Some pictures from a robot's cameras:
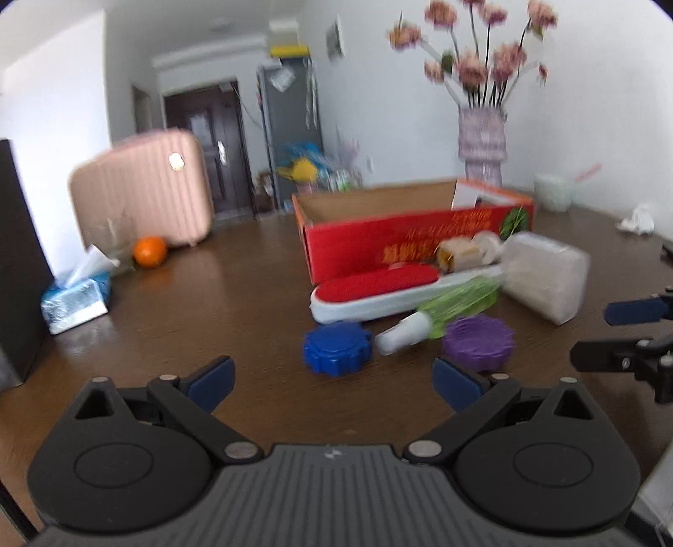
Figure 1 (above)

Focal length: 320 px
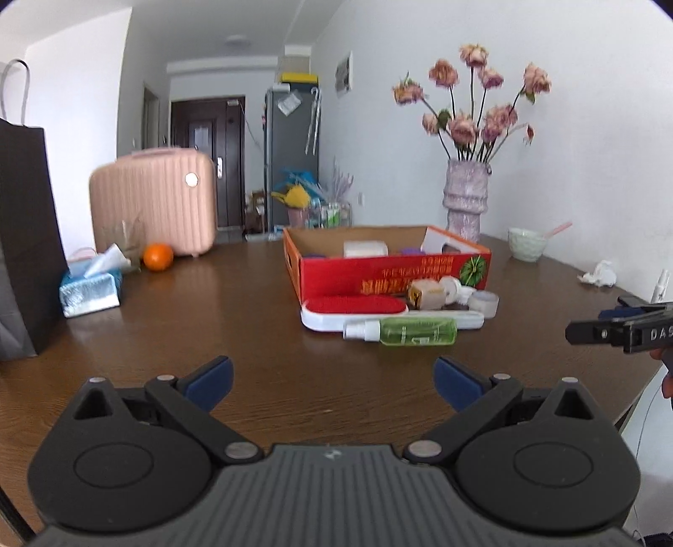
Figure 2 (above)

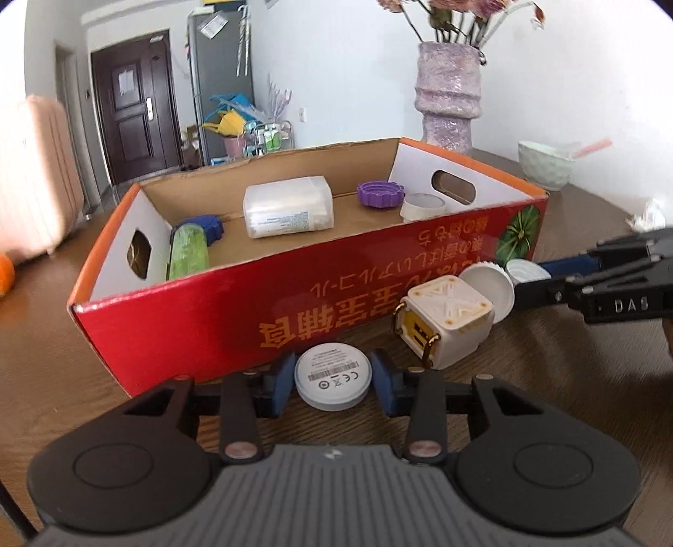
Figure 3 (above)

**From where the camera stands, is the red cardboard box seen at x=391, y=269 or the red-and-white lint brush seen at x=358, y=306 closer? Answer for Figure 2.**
red-and-white lint brush

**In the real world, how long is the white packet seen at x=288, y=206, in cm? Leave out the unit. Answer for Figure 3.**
8.4

